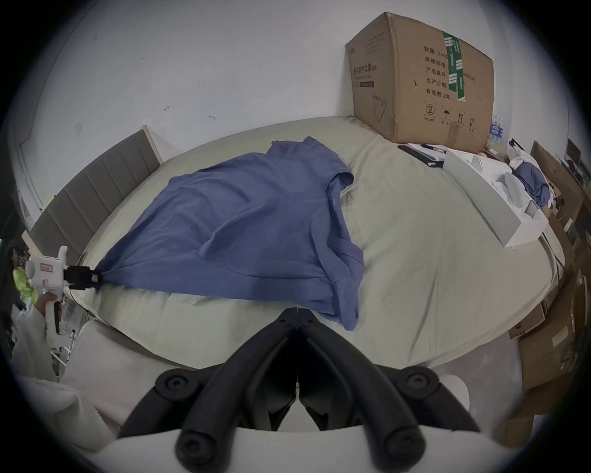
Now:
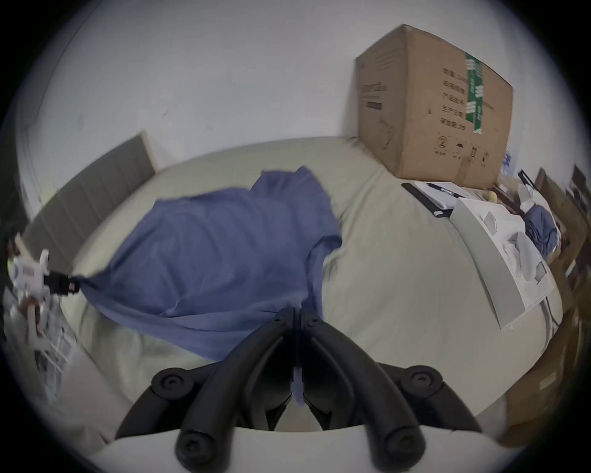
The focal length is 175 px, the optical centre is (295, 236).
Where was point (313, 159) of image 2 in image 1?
[315, 133]
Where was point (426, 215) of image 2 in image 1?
[421, 166]
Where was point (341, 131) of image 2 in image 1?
[338, 112]
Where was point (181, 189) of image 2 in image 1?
[194, 168]
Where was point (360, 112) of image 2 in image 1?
[354, 92]
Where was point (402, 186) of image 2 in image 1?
[398, 148]
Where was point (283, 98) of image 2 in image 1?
[281, 84]
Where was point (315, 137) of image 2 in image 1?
[314, 118]
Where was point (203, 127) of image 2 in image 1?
[206, 116]
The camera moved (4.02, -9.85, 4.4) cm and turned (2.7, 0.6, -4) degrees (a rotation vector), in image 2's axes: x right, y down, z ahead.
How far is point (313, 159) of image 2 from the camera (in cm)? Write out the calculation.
Same point in image 1: (315, 133)
Lens distortion: too large to triangulate
Estimated depth ~ 61.3 cm
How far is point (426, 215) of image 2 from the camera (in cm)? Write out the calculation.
Same point in image 1: (421, 166)
Lens distortion: too large to triangulate
Estimated depth ~ 32.7 cm
